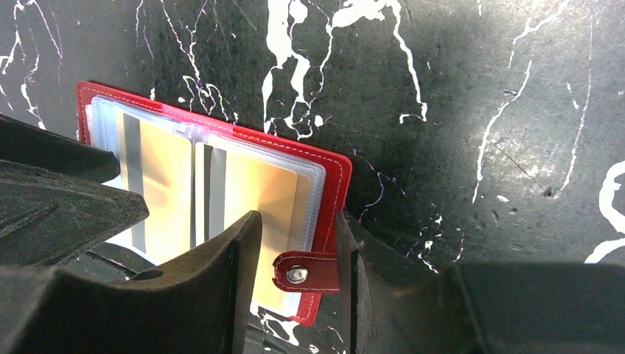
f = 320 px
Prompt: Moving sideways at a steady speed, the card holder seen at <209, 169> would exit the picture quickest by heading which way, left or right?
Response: Left

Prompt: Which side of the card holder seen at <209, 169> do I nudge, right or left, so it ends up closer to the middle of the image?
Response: Left

